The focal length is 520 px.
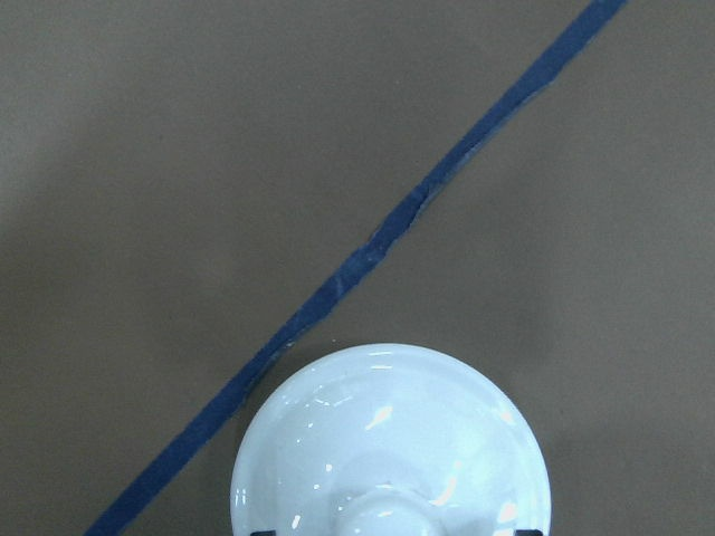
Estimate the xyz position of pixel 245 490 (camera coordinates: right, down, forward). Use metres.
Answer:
(-0.038, 0.074, 0.174)

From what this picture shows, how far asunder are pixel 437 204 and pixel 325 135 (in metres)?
0.047

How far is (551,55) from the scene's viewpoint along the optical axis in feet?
0.603

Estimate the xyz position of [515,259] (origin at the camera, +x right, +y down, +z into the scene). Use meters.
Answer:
(0.055, -0.004, 0.182)

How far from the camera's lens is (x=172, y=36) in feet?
0.622

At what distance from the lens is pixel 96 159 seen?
7.46 inches

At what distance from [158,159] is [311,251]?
6.5 cm

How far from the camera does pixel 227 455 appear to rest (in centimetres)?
18.7

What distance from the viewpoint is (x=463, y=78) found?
0.185 metres

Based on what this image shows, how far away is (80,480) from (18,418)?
0.032m

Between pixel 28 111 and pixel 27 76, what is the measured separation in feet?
0.043

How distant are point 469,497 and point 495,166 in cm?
11.3

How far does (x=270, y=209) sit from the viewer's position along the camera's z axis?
0.187 meters

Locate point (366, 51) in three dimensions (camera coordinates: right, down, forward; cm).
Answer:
(0.3, -7.9, 18.7)

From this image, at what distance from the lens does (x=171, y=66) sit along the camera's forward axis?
18.9cm

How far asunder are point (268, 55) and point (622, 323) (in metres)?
0.157

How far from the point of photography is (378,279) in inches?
7.27

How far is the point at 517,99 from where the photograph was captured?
18.4 centimetres
